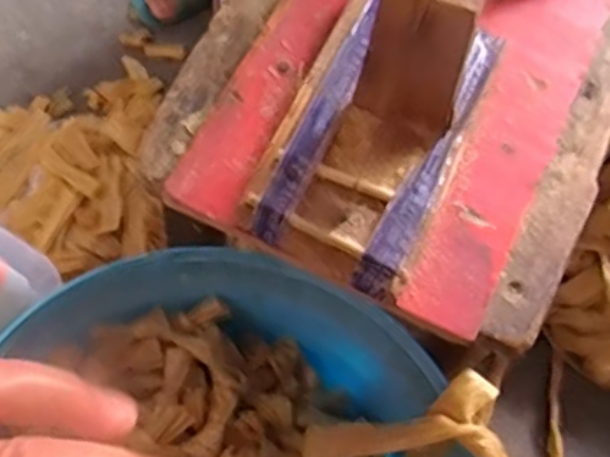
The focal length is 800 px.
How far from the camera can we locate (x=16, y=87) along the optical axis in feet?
3.039

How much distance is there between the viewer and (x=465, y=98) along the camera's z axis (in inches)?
16.43

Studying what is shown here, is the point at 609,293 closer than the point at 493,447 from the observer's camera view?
No

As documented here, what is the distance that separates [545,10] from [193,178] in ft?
0.756

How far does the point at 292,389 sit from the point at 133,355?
0.380 ft

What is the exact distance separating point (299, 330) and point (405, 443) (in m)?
0.146

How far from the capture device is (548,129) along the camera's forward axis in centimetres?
44.2

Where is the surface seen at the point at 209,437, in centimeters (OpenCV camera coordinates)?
(-6.0, 13.2, 50.0)

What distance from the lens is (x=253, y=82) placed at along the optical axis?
0.432 meters

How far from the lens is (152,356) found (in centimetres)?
51.1

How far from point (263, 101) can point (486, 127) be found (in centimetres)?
11.9

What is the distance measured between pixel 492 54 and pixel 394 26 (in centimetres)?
8.9

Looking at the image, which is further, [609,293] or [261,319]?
[609,293]

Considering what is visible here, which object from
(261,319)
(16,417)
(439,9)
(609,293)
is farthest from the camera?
(609,293)

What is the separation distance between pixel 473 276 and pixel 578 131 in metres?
0.116

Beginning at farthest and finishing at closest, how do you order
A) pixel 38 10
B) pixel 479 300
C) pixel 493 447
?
pixel 38 10 → pixel 493 447 → pixel 479 300

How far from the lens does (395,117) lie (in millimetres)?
404

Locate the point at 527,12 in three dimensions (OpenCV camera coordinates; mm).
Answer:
(127, -124, 477)

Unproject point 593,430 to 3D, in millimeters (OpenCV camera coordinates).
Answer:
(292, 206, 838)

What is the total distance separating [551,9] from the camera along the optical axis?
0.479m

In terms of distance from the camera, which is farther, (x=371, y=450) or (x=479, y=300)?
(x=371, y=450)

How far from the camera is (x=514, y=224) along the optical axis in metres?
0.413

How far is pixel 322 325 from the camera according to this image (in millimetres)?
570
